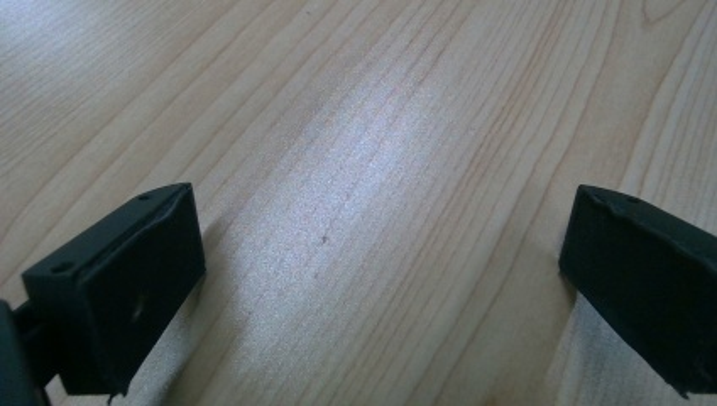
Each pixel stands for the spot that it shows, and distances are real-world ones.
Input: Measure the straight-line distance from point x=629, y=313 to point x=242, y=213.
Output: Approximately 9.1 centimetres
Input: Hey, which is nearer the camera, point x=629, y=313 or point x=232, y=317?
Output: Point x=629, y=313
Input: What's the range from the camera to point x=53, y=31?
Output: Approximately 12.5 centimetres
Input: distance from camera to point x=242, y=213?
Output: Approximately 10.1 centimetres
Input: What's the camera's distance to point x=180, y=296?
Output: Approximately 7.7 centimetres
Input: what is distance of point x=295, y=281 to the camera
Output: Approximately 9.5 centimetres
